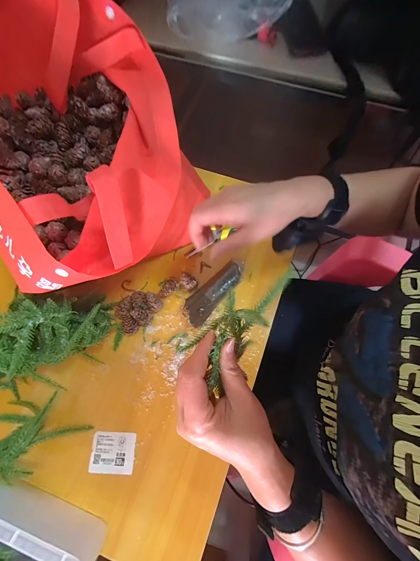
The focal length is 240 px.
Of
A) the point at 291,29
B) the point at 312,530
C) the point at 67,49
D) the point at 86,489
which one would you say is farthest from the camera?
the point at 291,29

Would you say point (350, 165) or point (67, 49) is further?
point (350, 165)

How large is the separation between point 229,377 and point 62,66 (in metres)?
0.445

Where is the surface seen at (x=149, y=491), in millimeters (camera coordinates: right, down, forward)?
(-79, 273, 291)

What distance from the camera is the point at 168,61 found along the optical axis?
1.843ft

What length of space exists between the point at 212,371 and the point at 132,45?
1.463 feet

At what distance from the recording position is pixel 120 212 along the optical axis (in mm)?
243

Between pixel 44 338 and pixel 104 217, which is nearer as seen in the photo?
pixel 104 217

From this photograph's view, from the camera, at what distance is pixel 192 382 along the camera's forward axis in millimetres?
170

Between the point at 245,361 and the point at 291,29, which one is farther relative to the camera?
the point at 291,29

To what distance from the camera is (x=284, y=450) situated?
362 mm

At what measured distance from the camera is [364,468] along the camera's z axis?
0.171m

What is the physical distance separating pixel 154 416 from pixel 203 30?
2.340ft

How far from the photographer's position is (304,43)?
22.07 inches

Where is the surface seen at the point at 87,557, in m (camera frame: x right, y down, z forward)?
(-0.146, 0.331, 0.267)

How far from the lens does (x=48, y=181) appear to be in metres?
0.352

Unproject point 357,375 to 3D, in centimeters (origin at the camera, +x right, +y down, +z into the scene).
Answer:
(13.5, 8.8, 21.0)

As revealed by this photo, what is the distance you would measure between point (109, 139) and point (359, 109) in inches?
18.40

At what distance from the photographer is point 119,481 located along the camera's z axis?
29.9cm

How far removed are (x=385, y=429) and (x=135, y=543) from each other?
32.0 cm

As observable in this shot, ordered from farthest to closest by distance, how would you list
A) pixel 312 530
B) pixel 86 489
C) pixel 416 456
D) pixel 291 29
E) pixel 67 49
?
pixel 291 29, pixel 67 49, pixel 86 489, pixel 312 530, pixel 416 456

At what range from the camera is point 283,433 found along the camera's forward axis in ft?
1.224

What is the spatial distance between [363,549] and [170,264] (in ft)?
1.319
